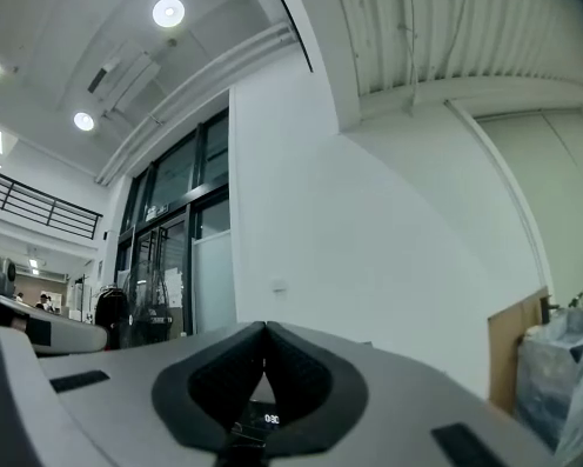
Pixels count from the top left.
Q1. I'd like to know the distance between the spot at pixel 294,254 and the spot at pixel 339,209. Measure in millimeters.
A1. around 452mm

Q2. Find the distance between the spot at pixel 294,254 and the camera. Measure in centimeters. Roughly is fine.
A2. around 128cm

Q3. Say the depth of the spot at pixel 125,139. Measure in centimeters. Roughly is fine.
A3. around 309cm

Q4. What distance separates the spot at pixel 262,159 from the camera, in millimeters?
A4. around 1658mm

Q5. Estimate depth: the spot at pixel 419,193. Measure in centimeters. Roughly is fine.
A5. around 112cm

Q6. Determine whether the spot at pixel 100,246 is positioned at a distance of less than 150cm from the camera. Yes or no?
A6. no

